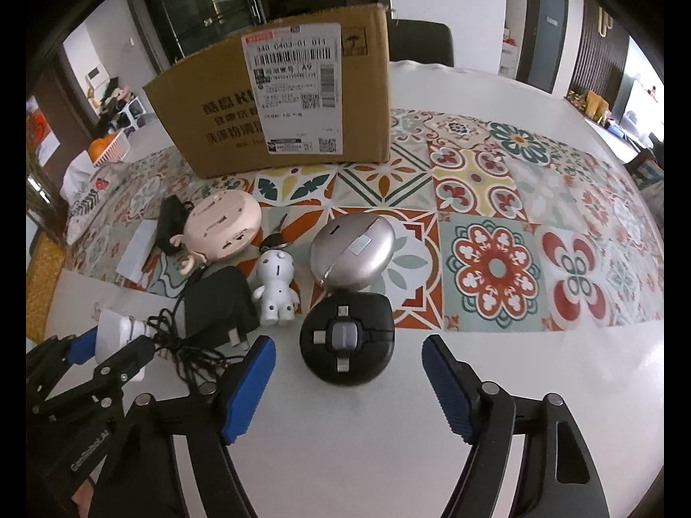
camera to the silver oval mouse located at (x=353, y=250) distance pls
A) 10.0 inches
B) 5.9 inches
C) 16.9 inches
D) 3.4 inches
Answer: B
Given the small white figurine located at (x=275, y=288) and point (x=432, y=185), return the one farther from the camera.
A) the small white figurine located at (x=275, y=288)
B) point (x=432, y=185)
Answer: B
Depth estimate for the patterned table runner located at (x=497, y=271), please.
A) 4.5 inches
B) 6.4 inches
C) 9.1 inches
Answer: B
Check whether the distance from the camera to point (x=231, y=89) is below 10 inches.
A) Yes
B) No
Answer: A
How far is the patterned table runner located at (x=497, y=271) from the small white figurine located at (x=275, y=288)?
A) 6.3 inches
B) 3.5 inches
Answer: A
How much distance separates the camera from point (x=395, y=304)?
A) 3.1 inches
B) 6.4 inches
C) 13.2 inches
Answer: B
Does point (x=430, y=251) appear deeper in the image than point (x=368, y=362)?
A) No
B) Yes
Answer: B
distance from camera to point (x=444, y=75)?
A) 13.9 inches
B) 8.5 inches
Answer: A
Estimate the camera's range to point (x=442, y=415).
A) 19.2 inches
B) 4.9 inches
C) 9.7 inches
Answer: B
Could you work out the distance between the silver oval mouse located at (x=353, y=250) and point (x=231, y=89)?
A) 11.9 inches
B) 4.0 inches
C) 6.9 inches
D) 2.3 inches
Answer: C
